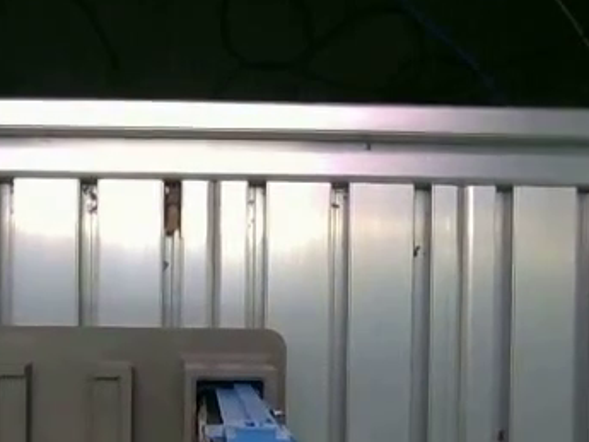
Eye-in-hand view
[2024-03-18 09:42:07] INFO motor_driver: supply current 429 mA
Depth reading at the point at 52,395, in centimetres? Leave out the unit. 29.2
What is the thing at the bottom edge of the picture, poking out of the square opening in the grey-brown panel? A light blue ridged part
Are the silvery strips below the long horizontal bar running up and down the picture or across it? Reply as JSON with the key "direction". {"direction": "up and down"}
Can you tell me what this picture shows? It shows a shiny, silvery slatted metal surface with a long bar along its far edge, a grey-brown panel with a light blue part at the bottom left, and a dark area with cables at the top.
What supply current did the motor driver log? The motor driver logged a supply current of 429 mA.
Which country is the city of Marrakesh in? Marrakesh is in Morocco.
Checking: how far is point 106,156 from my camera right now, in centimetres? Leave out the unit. 31.8
